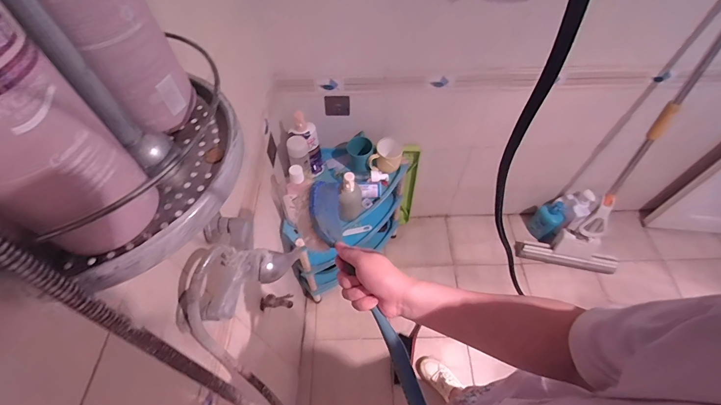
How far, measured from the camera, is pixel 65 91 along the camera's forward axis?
0.696ft

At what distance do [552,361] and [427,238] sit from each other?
114.2 cm

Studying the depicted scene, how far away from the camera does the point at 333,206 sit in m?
0.501

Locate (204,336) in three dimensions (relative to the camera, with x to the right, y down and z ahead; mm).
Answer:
(-233, 200, 513)

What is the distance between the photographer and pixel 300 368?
1.259m

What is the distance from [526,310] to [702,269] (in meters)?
1.523

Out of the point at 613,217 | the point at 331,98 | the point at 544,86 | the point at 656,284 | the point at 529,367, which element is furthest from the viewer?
the point at 613,217

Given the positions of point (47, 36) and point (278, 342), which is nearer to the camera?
point (47, 36)

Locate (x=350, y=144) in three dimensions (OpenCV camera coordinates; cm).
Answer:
(-3.2, -18.6, 109.8)

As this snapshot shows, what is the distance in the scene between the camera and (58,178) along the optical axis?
207mm

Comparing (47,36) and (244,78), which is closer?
(47,36)

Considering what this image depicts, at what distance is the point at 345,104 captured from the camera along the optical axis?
1.079 meters

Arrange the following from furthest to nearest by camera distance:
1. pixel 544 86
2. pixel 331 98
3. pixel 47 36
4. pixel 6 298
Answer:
pixel 331 98, pixel 6 298, pixel 47 36, pixel 544 86

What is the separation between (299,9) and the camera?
0.859 metres

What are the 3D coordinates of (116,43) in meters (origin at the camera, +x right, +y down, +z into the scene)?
(-0.191, -0.125, 0.270)

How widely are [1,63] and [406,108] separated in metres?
1.050

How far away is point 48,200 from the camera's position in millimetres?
213

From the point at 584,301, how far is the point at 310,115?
4.052 ft

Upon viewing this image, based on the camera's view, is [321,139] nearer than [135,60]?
No

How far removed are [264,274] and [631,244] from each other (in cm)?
154.5

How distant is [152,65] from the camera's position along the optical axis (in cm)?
30.3

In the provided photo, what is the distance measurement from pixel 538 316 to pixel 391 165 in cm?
76.9

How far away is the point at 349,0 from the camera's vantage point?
33.63 inches
